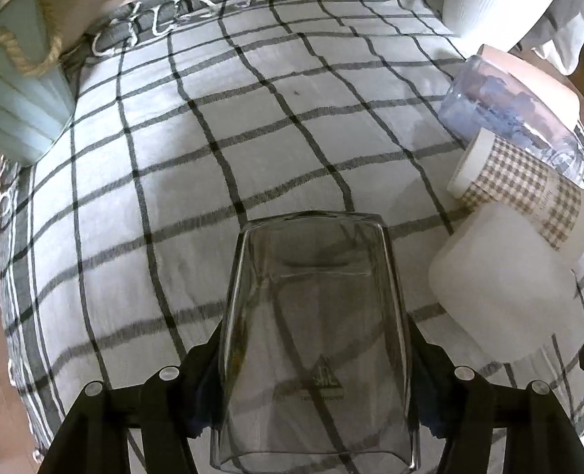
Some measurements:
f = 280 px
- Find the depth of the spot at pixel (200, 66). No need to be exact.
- 8 inches
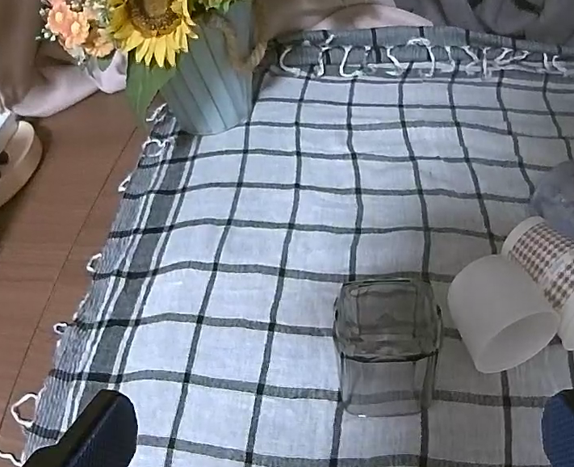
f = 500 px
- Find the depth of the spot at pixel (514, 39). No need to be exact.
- 22 inches
